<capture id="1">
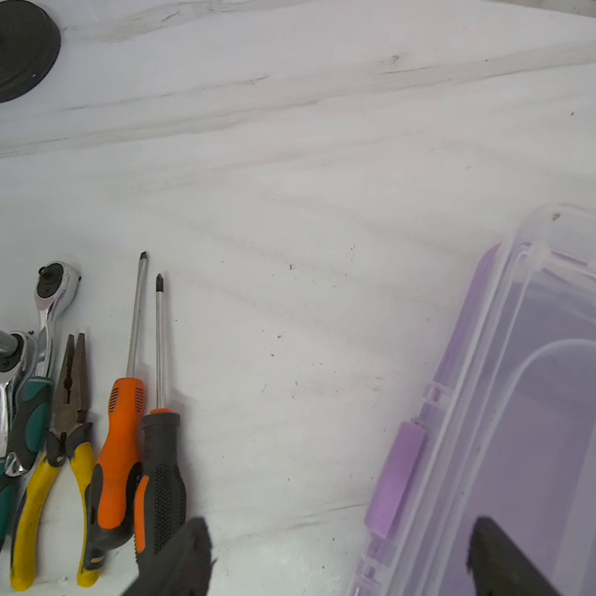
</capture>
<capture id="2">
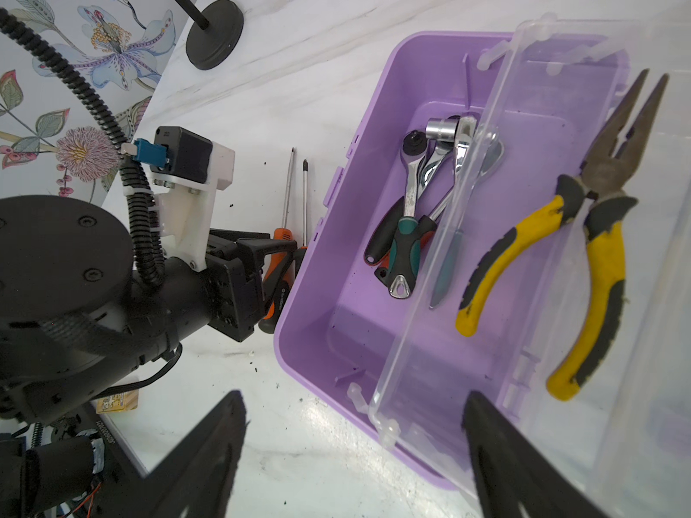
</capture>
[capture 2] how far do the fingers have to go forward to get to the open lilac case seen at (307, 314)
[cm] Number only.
13.2

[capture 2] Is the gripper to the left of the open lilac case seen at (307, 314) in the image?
no

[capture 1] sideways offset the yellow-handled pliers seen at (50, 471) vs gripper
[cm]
left: 19.9

